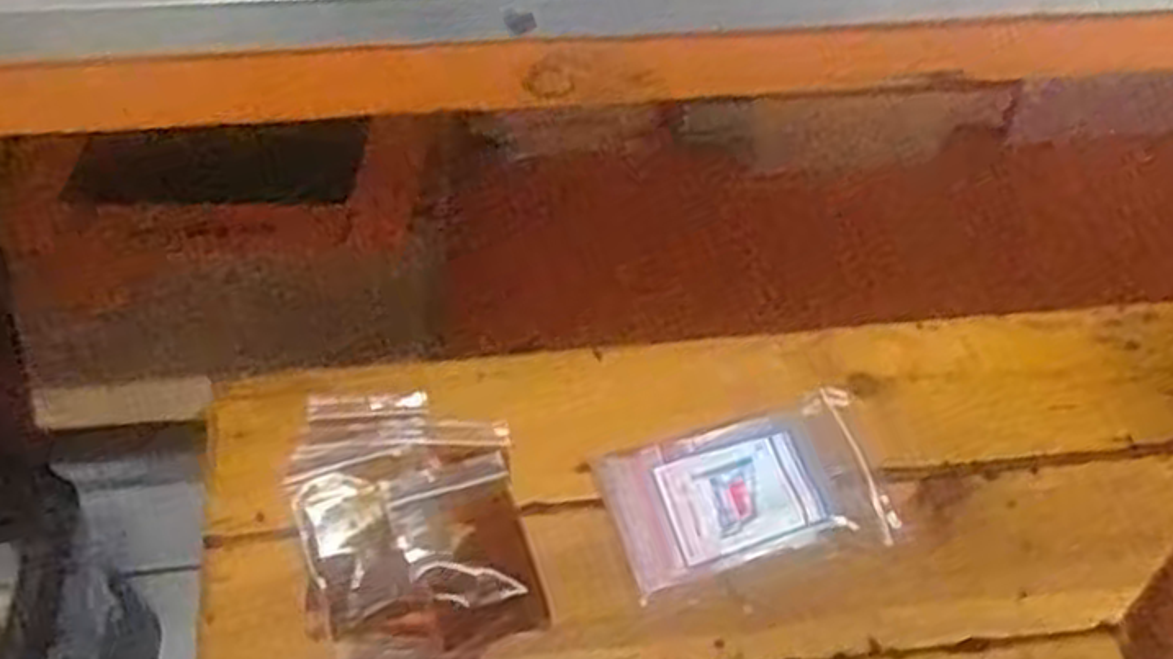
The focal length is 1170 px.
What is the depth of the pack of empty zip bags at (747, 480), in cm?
65.1
